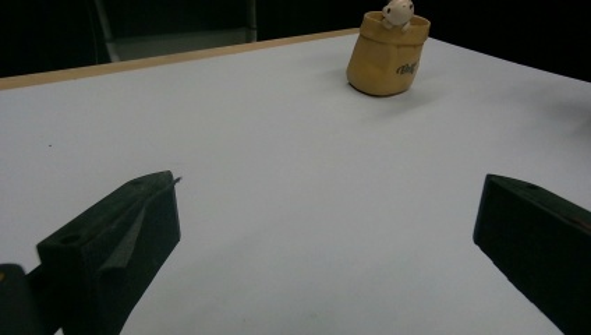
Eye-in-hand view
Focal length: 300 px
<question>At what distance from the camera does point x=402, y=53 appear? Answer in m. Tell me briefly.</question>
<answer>The distance between the lens and point x=402, y=53 is 0.322 metres.</answer>
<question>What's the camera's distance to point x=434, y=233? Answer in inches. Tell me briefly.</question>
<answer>Point x=434, y=233 lies at roughly 7.5 inches from the camera.</answer>
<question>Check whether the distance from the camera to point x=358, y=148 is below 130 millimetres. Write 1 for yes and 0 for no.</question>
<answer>0</answer>
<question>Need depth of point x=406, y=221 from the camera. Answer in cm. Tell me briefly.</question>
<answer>In this image, the depth of point x=406, y=221 is roughly 19.8 centimetres.</answer>
